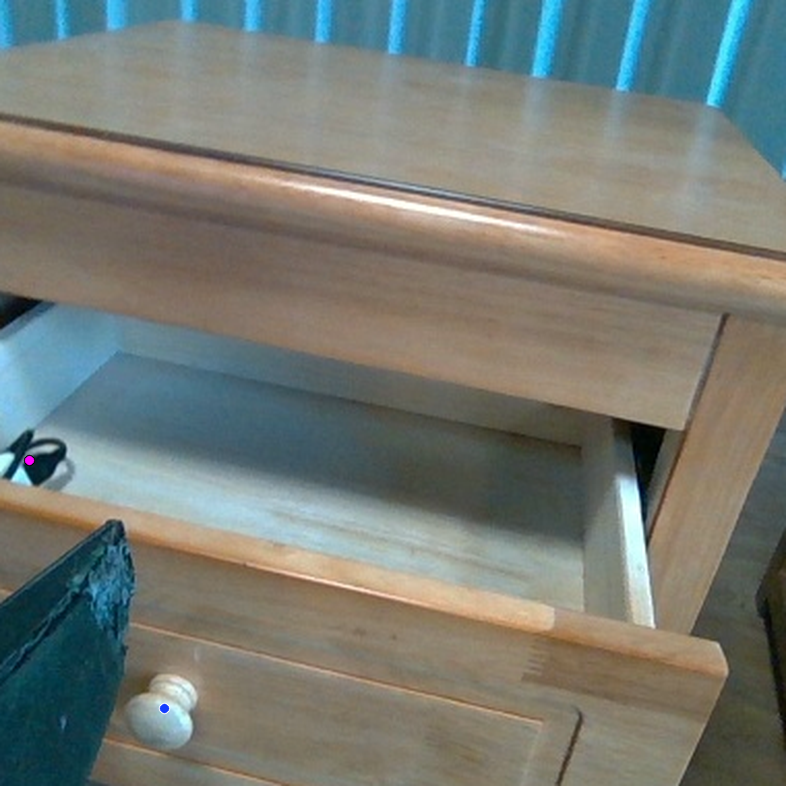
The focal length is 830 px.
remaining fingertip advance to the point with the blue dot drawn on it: 12 cm
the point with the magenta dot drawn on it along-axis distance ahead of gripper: 27 cm
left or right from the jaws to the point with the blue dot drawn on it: left
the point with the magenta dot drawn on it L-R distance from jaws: left: 20 cm
